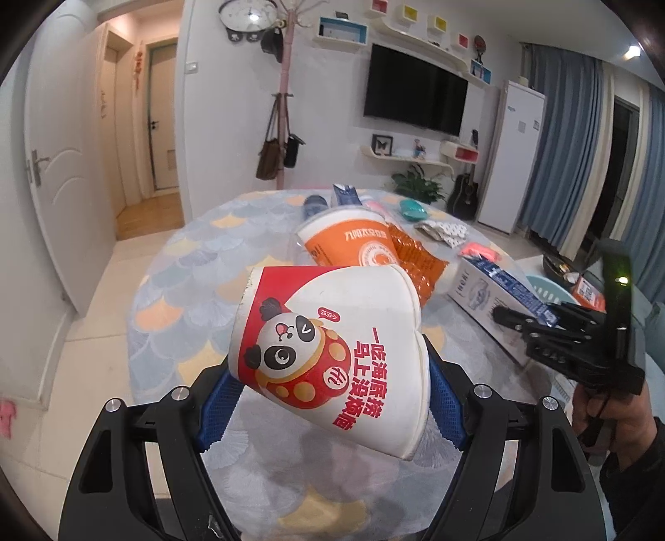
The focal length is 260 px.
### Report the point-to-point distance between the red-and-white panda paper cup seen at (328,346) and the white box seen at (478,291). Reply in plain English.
The distance is about 229mm.

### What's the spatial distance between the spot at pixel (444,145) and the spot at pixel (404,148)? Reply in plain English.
My estimate is 493mm.

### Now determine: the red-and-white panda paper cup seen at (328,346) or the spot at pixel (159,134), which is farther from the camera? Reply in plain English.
The spot at pixel (159,134) is the farther one.

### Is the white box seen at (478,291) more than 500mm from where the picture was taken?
No

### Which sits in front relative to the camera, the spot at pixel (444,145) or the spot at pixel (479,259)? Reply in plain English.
The spot at pixel (479,259).

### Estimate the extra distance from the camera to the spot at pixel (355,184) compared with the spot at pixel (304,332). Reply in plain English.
Roughly 1980mm.

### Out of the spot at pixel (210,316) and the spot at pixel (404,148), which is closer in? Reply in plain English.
The closer one is the spot at pixel (210,316).

